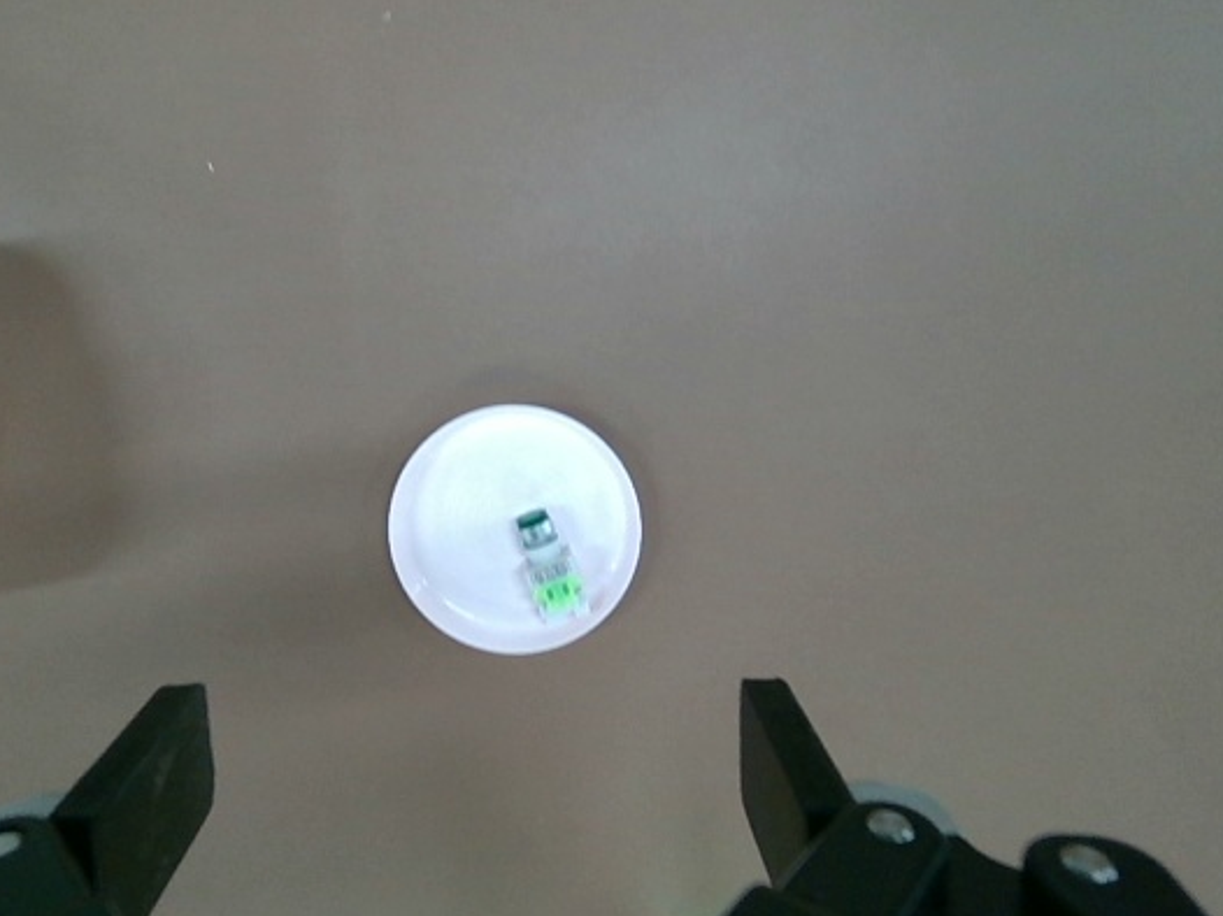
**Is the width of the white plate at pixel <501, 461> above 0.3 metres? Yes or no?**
no

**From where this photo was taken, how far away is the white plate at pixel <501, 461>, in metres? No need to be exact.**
0.67

